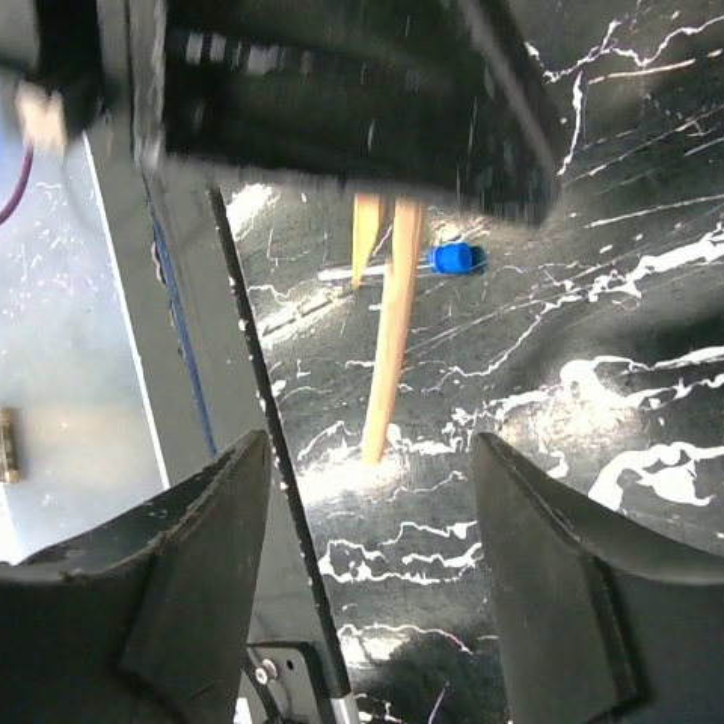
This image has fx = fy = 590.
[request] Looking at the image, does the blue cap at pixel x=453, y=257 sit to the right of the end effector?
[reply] Yes.
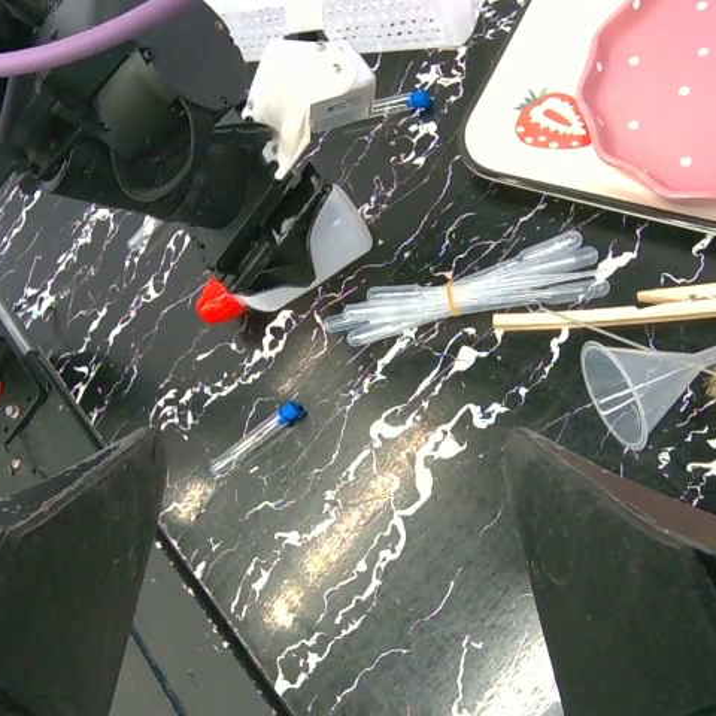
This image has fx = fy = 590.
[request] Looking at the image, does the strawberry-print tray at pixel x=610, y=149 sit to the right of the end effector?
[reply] Yes.
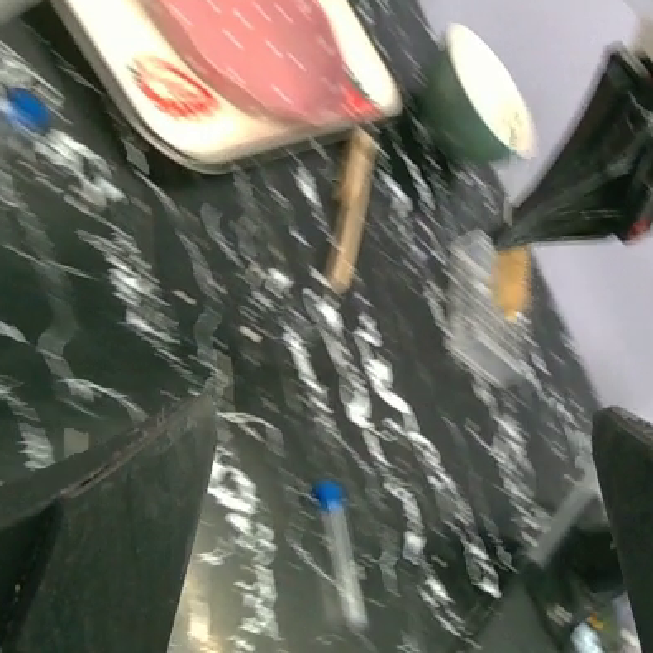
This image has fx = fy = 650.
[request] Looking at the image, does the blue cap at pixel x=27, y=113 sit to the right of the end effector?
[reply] No.
